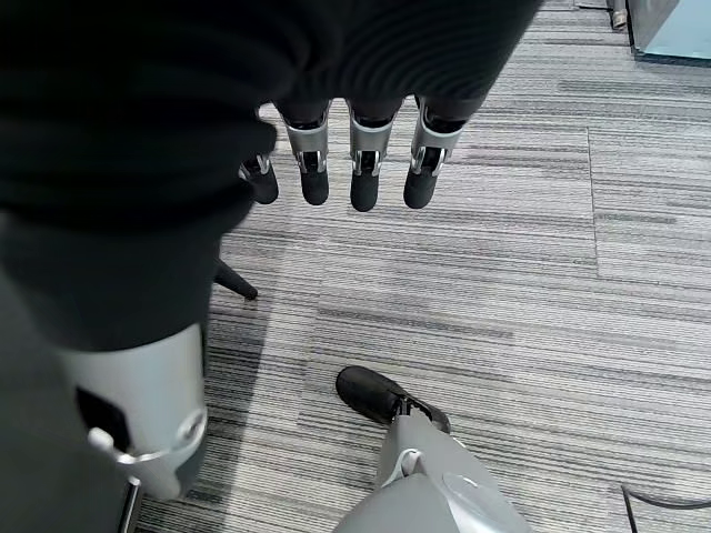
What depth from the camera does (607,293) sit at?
562 mm

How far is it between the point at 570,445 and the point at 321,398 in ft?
1.20

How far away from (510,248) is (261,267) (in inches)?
17.41

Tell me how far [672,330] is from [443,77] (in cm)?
67.6

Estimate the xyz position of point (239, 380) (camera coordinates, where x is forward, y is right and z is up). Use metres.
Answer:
(0.592, -0.169, -0.164)

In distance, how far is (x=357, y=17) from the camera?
61 millimetres

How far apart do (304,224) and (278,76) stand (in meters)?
0.61

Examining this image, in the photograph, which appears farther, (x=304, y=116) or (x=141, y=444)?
(x=304, y=116)

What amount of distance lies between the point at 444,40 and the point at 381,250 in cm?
56.9

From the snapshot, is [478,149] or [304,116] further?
[478,149]

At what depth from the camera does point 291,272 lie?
64.3cm

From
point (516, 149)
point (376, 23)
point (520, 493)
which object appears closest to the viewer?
point (376, 23)

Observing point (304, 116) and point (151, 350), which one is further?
point (304, 116)

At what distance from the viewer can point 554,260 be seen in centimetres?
58.8

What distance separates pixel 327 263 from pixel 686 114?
715mm

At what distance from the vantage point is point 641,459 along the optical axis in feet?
1.60

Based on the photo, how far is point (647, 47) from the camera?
65.1cm

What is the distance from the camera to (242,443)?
55.9 cm

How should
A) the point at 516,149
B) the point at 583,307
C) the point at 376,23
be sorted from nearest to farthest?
the point at 376,23 < the point at 583,307 < the point at 516,149

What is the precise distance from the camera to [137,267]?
6.1 cm

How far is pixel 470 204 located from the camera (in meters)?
0.64

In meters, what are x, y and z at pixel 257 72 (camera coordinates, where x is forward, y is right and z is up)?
(0.060, -0.014, 0.036)

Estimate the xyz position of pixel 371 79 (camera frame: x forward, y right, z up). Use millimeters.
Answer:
(76, 7, 44)
